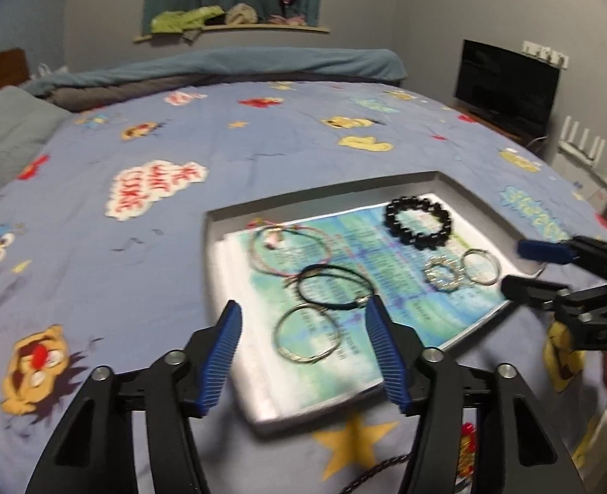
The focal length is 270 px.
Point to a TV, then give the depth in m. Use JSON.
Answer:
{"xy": [506, 80], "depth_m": 0.972}

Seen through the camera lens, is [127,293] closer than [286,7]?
Yes

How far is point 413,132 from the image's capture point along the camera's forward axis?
54.0 cm

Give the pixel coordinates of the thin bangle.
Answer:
[279,333]

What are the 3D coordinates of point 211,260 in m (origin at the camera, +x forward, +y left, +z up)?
(0.210, 0.075, -0.012)

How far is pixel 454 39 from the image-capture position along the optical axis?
1.302 metres

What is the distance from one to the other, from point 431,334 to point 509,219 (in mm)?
252

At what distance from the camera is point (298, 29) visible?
1710 mm

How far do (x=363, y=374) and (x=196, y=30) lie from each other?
7.557 ft

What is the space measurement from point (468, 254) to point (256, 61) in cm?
109.7

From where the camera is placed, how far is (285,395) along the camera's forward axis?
0.478ft

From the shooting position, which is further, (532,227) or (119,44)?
(119,44)

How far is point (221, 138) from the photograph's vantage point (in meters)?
0.454

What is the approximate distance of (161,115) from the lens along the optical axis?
0.585 m

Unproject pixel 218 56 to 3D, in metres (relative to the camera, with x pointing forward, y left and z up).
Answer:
(0.862, 0.354, 0.777)

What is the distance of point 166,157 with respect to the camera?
394mm

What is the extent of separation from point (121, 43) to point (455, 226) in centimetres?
241.7

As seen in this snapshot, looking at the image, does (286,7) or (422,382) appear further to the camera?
(286,7)

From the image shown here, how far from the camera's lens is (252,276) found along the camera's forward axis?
0.220 metres
